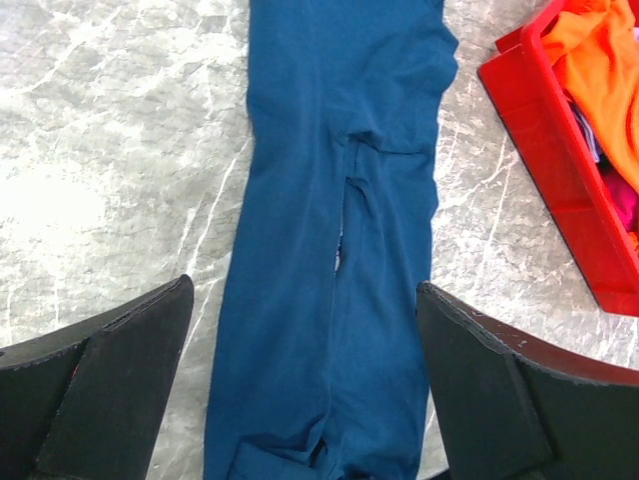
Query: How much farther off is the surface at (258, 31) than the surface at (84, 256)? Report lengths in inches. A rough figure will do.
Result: 2 in.
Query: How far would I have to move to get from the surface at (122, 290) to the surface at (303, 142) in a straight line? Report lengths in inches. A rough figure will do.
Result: 7 in.
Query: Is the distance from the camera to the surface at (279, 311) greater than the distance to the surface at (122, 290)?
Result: Yes.
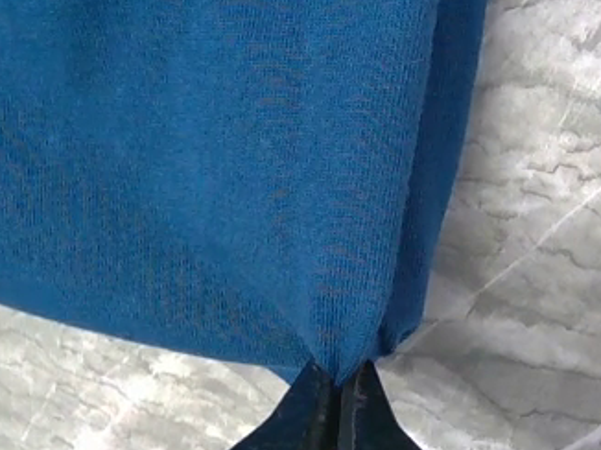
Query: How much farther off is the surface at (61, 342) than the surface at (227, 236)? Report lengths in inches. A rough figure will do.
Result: 2 in.
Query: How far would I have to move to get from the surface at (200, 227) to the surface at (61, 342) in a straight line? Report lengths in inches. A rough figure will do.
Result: 3 in.
